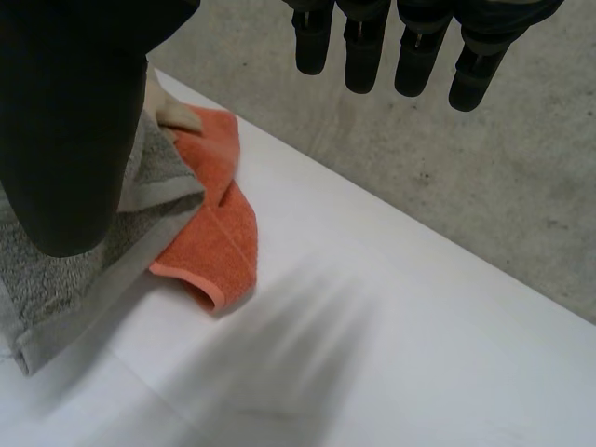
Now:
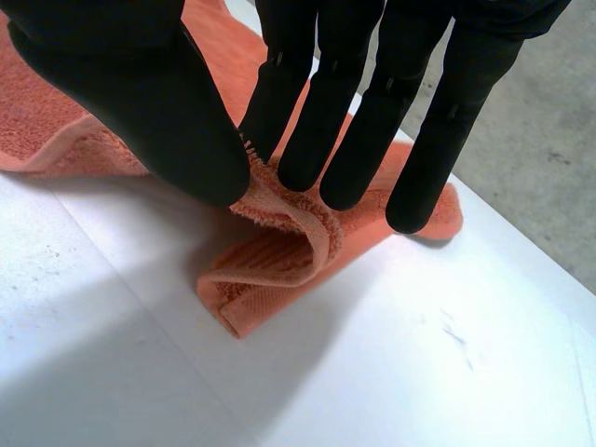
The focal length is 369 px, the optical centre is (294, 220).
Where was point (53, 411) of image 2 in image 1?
out of view
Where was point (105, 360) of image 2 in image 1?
out of view
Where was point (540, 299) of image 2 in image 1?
[581, 374]
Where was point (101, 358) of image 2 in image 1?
out of view
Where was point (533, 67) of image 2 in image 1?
[515, 152]
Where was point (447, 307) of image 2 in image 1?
[513, 426]
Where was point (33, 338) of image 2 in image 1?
out of view
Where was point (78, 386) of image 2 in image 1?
out of view
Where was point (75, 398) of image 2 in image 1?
out of view
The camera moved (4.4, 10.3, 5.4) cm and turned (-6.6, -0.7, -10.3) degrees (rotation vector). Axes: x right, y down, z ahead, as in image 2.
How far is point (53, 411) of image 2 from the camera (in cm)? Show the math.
Same point in image 1: out of view, so can't triangulate
Depth by eye ≈ 10.5 cm
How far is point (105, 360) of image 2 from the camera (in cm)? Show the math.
Same point in image 1: out of view, so can't triangulate
Depth by eye ≈ 12.1 cm
